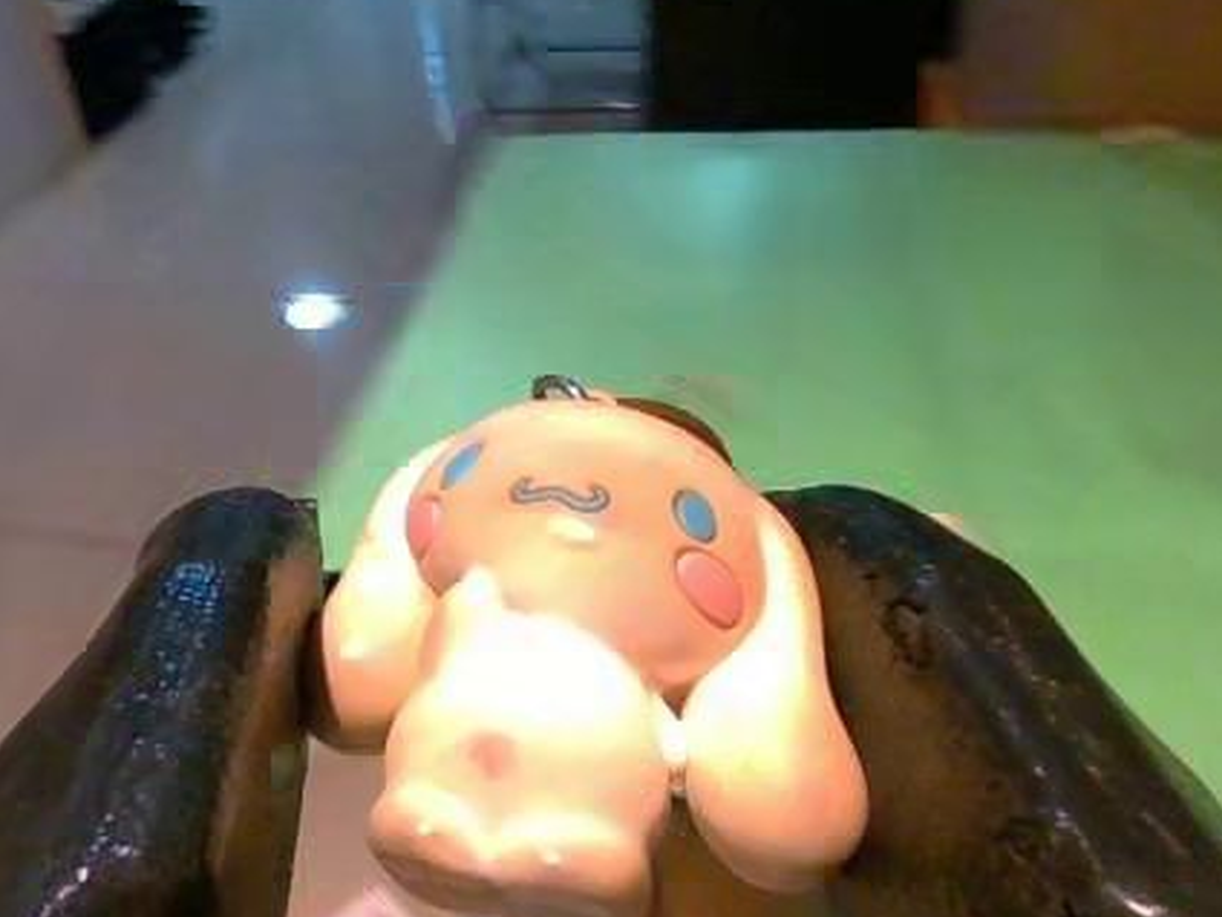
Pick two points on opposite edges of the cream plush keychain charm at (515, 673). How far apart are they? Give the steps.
Actual span ≈ 3.9 cm
Opposite edges: (314, 726), (816, 596)
Span in pixels = √((816 - 314)² + (726 - 596)²) = 519 px
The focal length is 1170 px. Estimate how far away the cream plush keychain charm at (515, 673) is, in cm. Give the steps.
Depth = focal length × actual span / span in pixels = 1170 × 3.9 / 519 = 8.8 cm
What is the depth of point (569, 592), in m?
0.082
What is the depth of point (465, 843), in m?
0.075
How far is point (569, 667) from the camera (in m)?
0.078
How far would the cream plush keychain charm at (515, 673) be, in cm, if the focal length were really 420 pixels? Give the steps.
Depth = focal length × actual span / span in pixels = 420 × 3.9 / 519 = 3.2 cm
